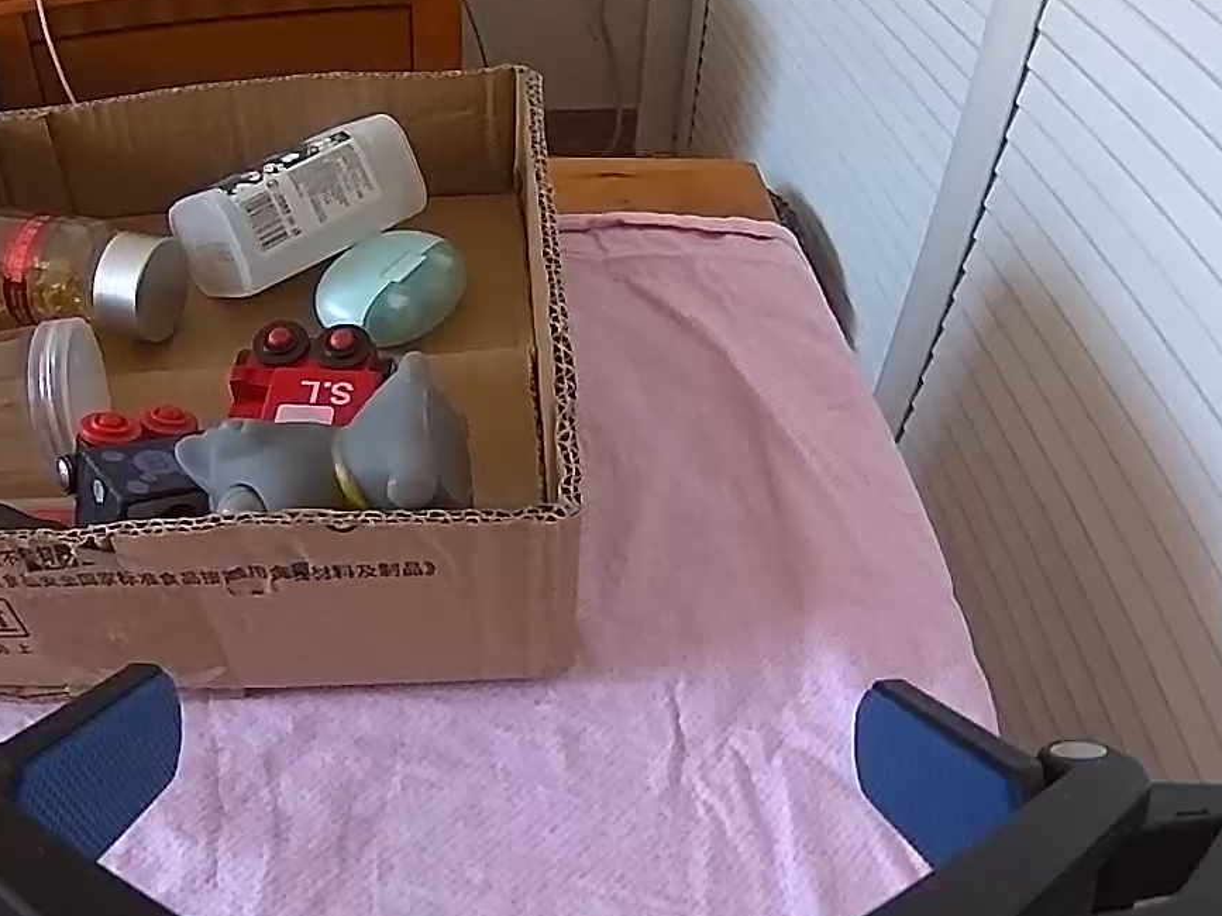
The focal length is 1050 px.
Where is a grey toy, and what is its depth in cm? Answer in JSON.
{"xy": [403, 454], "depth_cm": 25.0}
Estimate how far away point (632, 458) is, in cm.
36.2
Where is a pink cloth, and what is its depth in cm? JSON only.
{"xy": [654, 803], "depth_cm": 27.5}
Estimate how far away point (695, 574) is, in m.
0.328
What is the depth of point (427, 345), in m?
0.378
